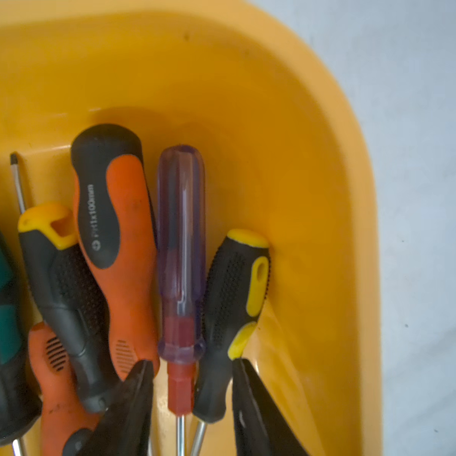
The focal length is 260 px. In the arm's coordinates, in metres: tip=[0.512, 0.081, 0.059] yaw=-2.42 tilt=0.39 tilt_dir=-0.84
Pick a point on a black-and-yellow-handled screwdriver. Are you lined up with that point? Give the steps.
Black-and-yellow-handled screwdriver: at (231, 300)
Spot straight below the gripper: (194, 361)
Offset right in the picture ≈ 0.015 m
Offset up in the picture ≈ 0.024 m
Picture right, in the arm's axes = (cos(yaw), sin(yaw)) = (cos(-2.42), sin(-2.42)) = (-0.751, -0.661)
Picture up, in the arm's axes = (-sin(yaw), cos(yaw)) = (0.661, -0.751)
Move = offset right × picture right + offset up × picture up = 0.015 × (-0.751, -0.661) + 0.024 × (0.661, -0.751) = (0.005, -0.028) m
Goal = tip + move = (0.512, 0.081) + (0.005, -0.028) = (0.517, 0.053) m
Distance to move = √(0.005² + (-0.028)²) = 0.028 m
Lined up (within 0.02 m)? 0.028 ≥ 0.02, so no
